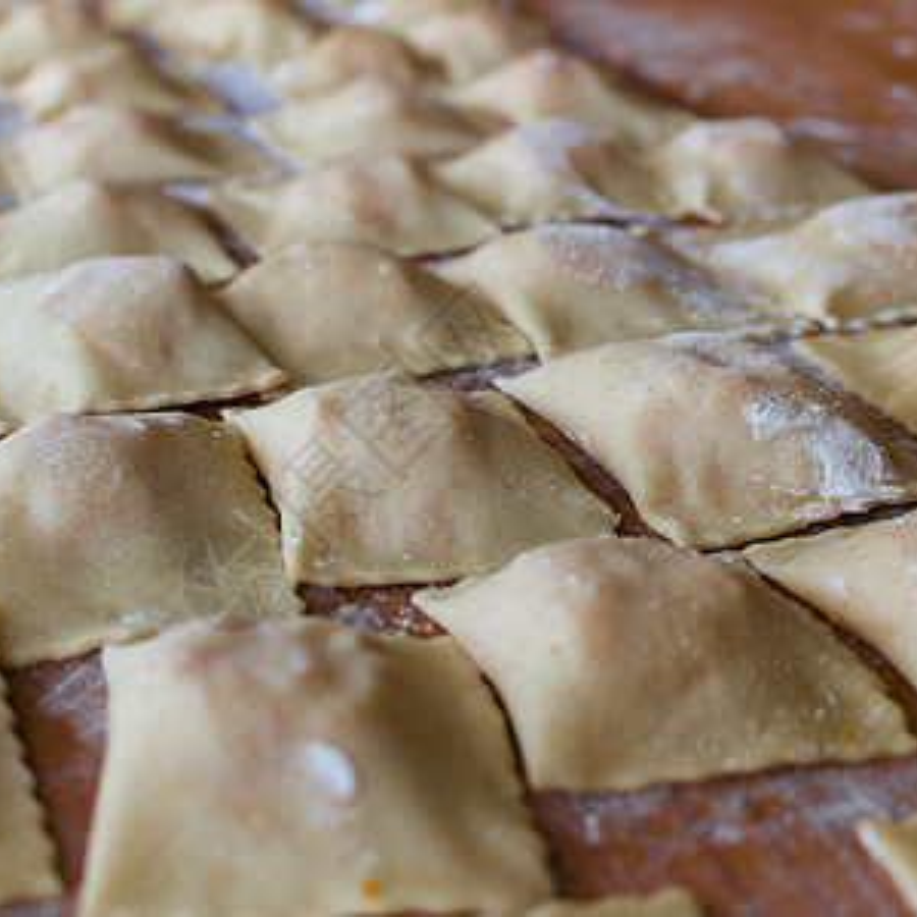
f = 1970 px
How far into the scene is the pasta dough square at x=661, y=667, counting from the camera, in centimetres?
approx. 24 cm
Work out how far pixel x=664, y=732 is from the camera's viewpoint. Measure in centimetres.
approx. 24 cm
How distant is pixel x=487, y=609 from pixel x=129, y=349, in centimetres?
approx. 8 cm
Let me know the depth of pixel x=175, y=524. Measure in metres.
approx. 0.27 m
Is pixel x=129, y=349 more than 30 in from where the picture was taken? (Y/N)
N
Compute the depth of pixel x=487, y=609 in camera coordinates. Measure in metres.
approx. 0.26 m
